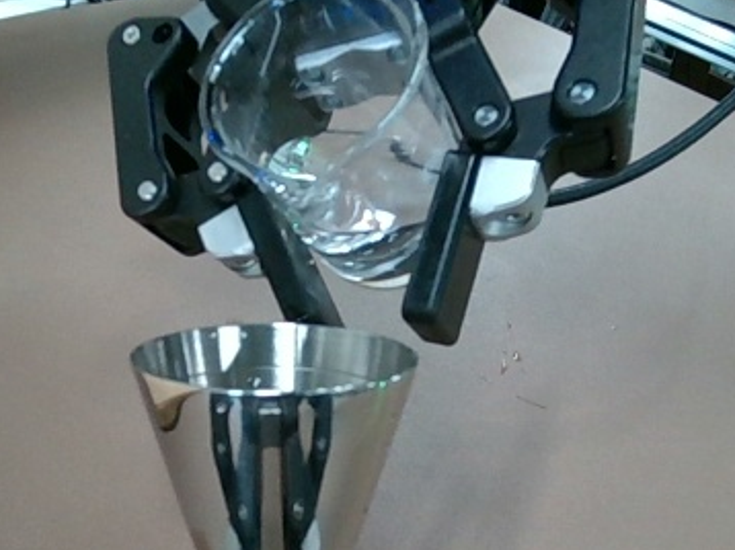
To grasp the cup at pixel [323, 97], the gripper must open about 2 in.
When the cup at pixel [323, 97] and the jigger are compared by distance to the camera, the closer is the jigger.
